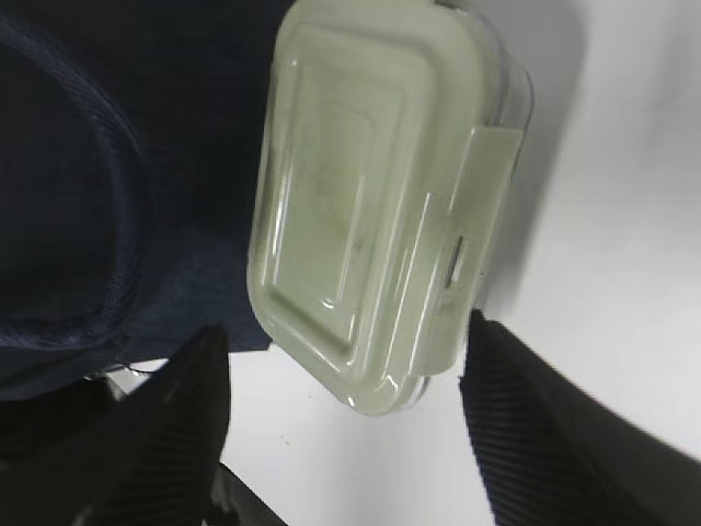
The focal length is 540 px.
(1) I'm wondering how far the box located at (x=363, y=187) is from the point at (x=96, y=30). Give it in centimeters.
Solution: 12.5cm.
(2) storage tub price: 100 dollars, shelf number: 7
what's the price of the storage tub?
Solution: 100 dollars
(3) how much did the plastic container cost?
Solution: can't tell from the photo
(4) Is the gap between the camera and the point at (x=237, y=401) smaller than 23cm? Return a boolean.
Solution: False
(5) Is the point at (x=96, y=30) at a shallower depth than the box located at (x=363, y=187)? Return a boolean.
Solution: False
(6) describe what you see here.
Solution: a pale green plastic container with rounded corners and a clip on its side sits on a white surface. dark navy fabric fills the left side, next to the container. two blurry dark gripper fingers poke in from the bottom.
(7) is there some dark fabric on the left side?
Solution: yes, there is
